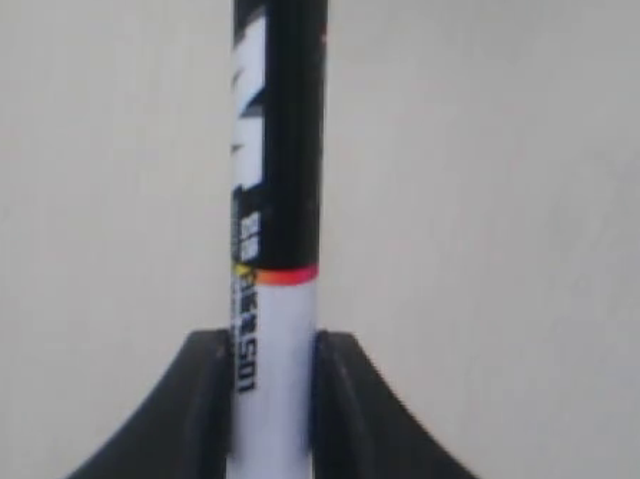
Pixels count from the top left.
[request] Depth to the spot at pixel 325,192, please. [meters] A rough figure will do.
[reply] Approx. 0.19 meters
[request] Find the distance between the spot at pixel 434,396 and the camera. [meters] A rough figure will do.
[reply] Approx. 0.18 meters
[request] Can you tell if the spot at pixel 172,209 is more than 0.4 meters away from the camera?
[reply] No
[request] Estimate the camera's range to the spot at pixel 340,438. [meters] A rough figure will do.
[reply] Approx. 0.09 meters
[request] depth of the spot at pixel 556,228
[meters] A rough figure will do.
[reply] Approx. 0.16 meters
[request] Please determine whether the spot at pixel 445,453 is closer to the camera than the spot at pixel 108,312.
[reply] Yes
